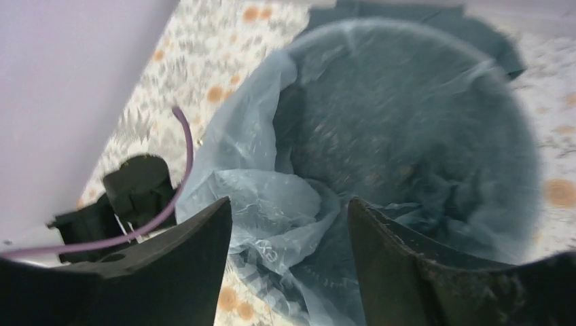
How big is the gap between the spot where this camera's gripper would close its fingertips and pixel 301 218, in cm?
8.6

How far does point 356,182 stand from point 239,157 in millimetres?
157

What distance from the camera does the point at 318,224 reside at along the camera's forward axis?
9.23 inches

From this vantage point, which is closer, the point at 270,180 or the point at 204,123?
the point at 270,180

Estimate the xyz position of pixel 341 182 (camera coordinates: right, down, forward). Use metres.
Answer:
(0.060, 0.019, 0.347)

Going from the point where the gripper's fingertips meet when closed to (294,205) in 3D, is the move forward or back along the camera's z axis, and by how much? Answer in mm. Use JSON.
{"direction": "forward", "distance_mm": 83}

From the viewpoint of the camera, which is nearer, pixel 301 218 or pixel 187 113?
pixel 301 218

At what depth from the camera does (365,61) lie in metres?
0.262

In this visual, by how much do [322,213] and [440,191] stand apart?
0.125 meters

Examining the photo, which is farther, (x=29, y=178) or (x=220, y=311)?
(x=29, y=178)

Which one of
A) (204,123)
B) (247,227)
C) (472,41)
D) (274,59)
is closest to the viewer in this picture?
(247,227)

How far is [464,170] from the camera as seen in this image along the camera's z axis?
0.833ft

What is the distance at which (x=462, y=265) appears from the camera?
63 millimetres

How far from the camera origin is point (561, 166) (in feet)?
1.302

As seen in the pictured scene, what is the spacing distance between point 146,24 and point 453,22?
2.312 feet

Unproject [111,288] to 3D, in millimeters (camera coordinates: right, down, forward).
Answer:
(-32, 22, 51)

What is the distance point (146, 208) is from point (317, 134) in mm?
212

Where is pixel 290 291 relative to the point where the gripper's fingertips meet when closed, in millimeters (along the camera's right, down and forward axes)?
(0, 73, 65)

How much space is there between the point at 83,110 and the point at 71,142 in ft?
0.268

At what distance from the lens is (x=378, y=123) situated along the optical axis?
1.008 ft

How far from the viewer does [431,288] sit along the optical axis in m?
0.060

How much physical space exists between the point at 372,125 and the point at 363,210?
0.209 meters

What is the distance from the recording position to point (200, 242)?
0.099 m

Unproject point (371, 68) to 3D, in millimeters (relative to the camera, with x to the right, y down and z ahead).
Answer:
(73, -89, 267)

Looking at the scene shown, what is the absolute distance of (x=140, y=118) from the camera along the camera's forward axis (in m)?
0.695

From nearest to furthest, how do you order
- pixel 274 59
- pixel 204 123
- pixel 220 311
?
pixel 274 59 → pixel 220 311 → pixel 204 123

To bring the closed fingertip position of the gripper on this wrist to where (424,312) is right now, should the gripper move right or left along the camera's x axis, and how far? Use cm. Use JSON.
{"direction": "right", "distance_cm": 3.0}
